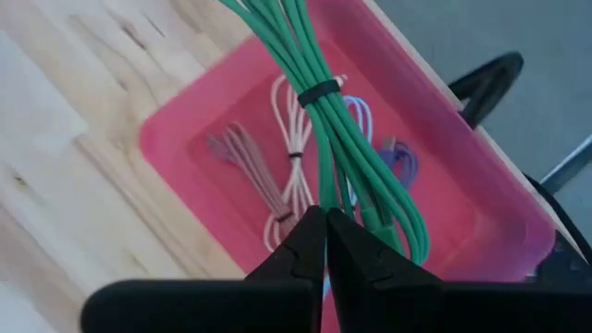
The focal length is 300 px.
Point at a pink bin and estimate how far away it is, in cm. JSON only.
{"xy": [490, 228], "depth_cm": 27.7}
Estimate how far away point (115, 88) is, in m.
0.27
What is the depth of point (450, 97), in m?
0.25
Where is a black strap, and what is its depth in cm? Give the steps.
Location: (327, 87)
Edge pixels: (299, 100), (338, 83)
Apparent span = sqrt((338 - 299)^2 + (100 - 83)^2) = 43 px
Actual span ≈ 1.6 cm
Distance from the camera = focal length * actual span / apparent span = 300 * 1.6 / 43 = 11.2 cm
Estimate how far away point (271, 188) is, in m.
0.26
